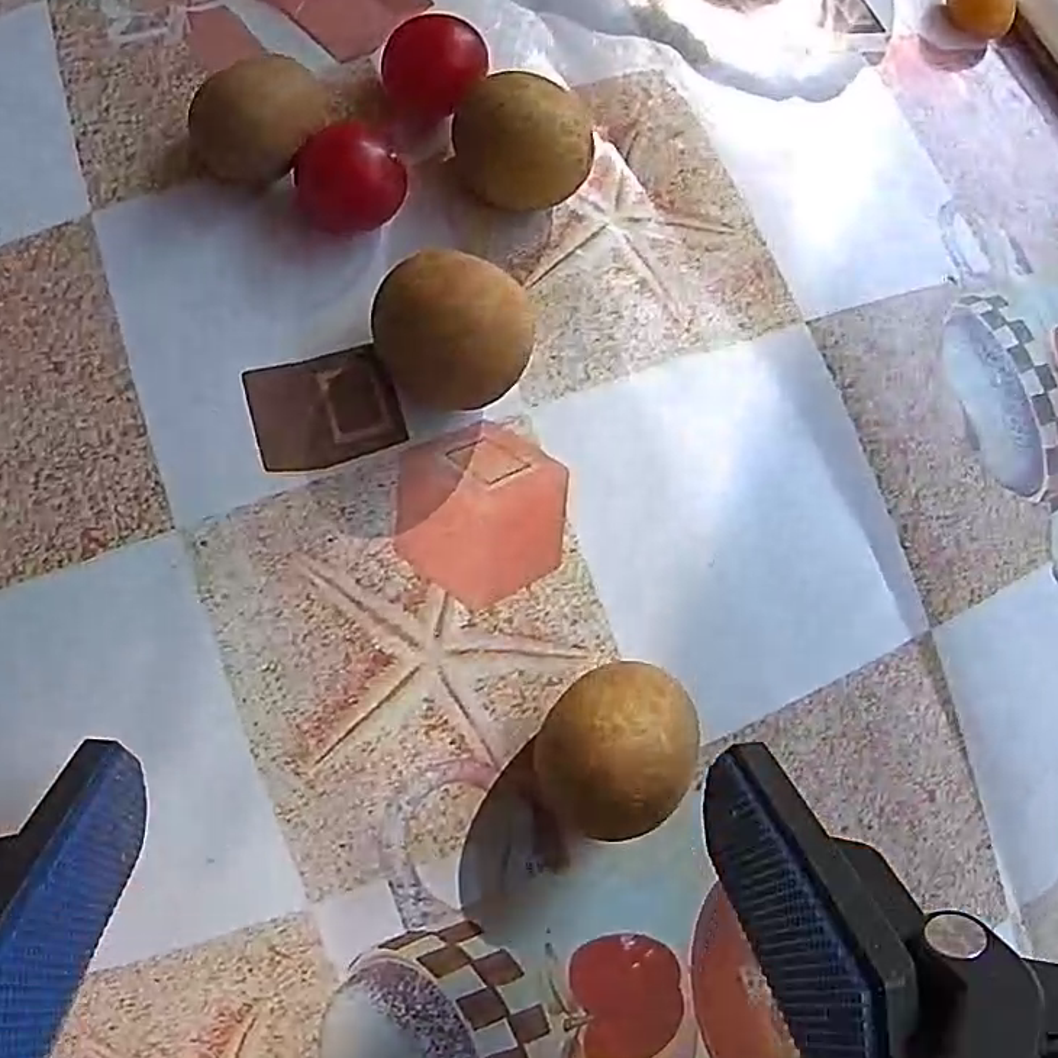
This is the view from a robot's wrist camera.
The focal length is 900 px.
Report the depth value at the round tan-brown fruit at pixel (448, 312). Measure in millimeters. No need to be exact. Say it as you would aloud.

One hundred thirty-five millimetres

Before the grasp: does the round tan-brown fruit at pixel (448, 312) fit within a 10 millimetres grip aperture?

No

